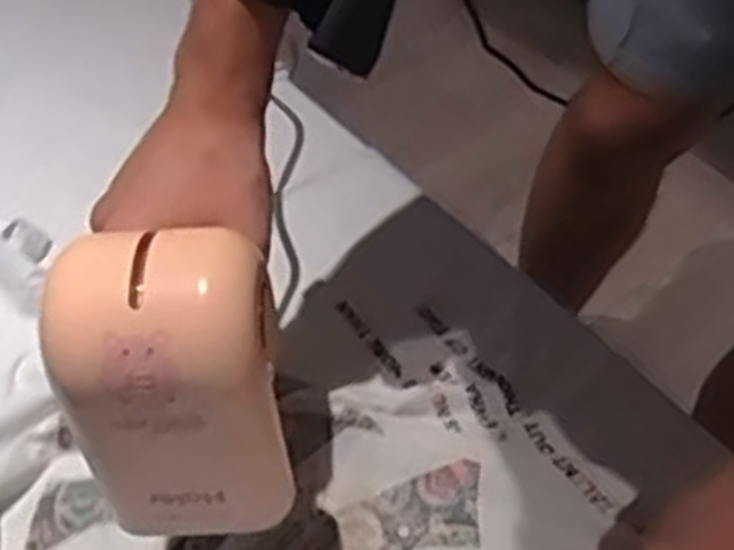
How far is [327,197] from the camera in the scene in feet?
2.604

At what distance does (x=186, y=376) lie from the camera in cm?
42.0

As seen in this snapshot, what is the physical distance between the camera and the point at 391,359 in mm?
704

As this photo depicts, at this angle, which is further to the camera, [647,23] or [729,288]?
[729,288]

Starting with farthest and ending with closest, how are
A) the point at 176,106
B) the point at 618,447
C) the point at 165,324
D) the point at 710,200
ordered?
the point at 710,200
the point at 618,447
the point at 176,106
the point at 165,324

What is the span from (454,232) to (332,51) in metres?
0.304

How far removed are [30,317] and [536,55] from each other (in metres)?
1.253

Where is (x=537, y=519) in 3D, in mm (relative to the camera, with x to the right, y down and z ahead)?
(103, 149, 631)

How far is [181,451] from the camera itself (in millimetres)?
445

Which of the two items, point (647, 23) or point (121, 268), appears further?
point (647, 23)

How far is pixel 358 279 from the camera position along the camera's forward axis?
28.94 inches

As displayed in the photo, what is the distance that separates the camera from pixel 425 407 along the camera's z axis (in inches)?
26.42

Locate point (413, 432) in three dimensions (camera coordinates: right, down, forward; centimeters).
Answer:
(2.9, 10.0, 65.8)

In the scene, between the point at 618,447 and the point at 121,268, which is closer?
the point at 121,268

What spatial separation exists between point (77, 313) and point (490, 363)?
36.7cm

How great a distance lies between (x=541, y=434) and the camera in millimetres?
664

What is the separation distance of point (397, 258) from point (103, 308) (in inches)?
14.10

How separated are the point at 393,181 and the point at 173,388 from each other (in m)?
0.413

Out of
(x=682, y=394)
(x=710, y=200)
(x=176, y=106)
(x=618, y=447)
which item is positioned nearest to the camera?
(x=176, y=106)

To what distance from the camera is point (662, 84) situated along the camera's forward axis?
0.746m

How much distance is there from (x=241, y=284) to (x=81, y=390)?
77 millimetres

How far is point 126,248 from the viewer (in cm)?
43.2

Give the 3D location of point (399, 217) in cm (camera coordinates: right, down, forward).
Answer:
(2.4, -4.3, 77.7)
